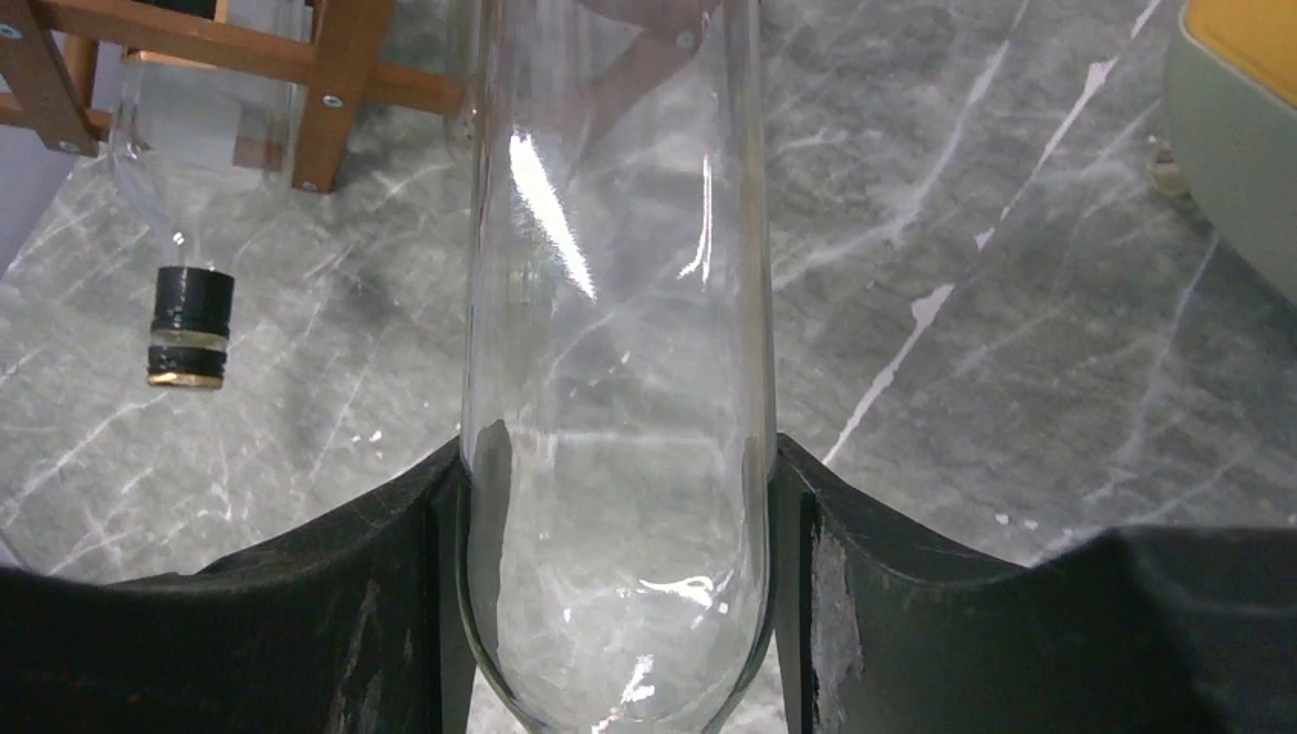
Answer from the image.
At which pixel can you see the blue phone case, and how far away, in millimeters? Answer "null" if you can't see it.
null
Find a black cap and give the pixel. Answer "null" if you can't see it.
190,323
